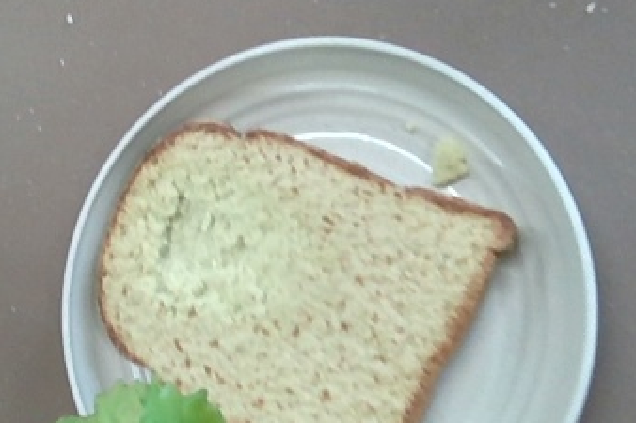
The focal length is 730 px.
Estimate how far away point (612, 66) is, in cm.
25.3
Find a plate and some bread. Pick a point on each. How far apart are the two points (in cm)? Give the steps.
Plate: at (373, 102), depth ≈ 26.9 cm
Bread: at (288, 284), depth ≈ 26.7 cm
Difference in the image plane ≈ 7.4 cm
Depth difference = 26.9 - 26.7 = 0.2 cm
Straight-line distance = sqrt(difference in the image plane^2 + depth difference^2) = sqrt(7.4^2 + 0.2^2) = 7.4 cm
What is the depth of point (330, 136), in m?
0.280
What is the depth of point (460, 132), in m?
0.257
